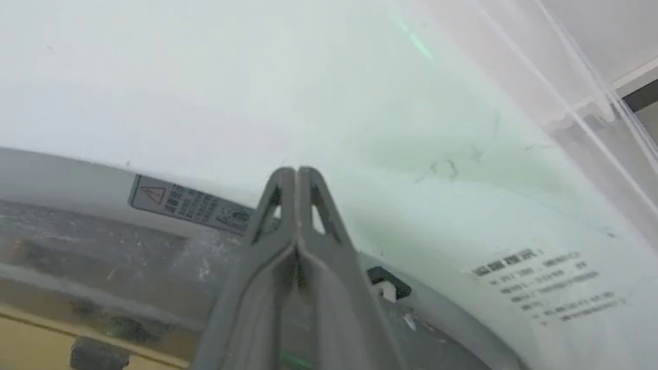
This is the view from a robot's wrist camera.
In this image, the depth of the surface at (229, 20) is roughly 8.7 centimeters.
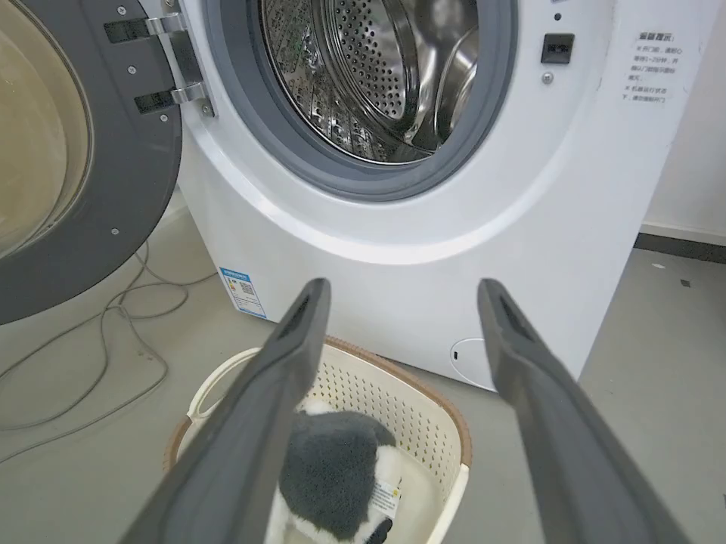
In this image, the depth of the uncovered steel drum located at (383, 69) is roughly 71.2 centimeters.
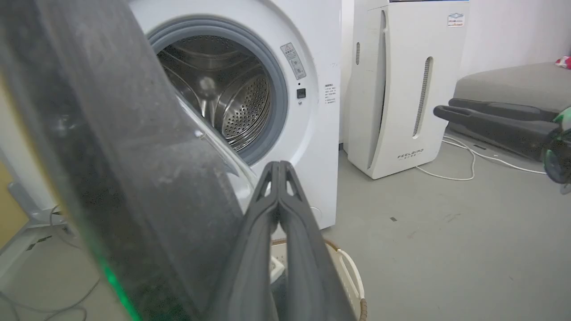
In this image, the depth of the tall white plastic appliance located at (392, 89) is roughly 76.7 centimeters.
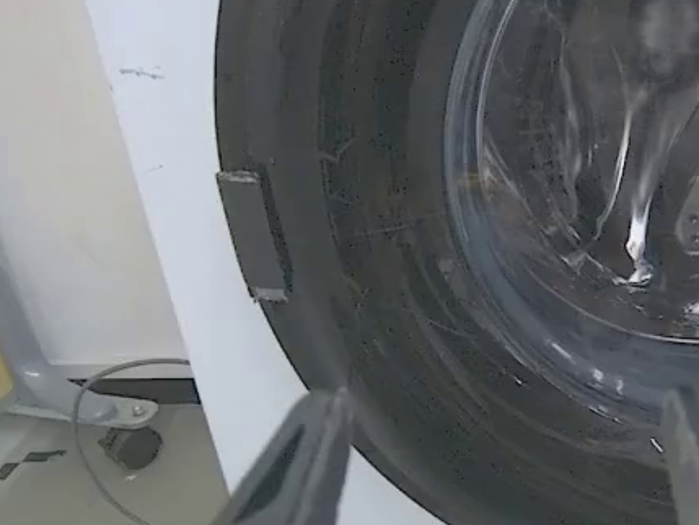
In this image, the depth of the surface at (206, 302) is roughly 43.8 centimeters.
